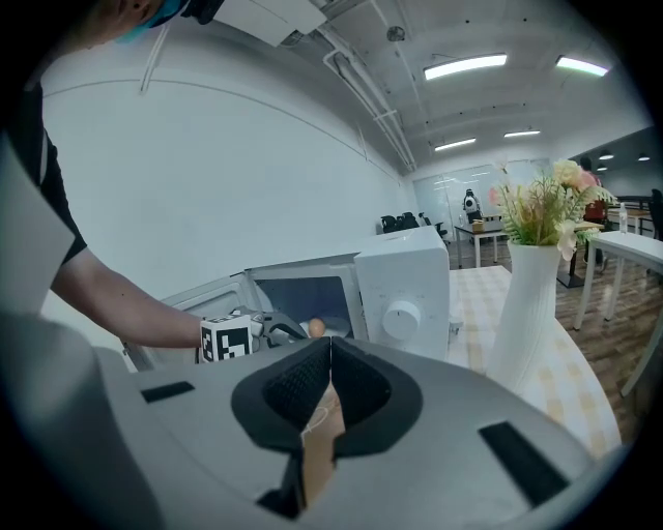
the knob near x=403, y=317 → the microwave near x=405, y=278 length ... 4 cm.
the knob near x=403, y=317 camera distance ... 14 cm.
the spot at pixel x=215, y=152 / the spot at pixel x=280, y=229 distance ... 56 cm.
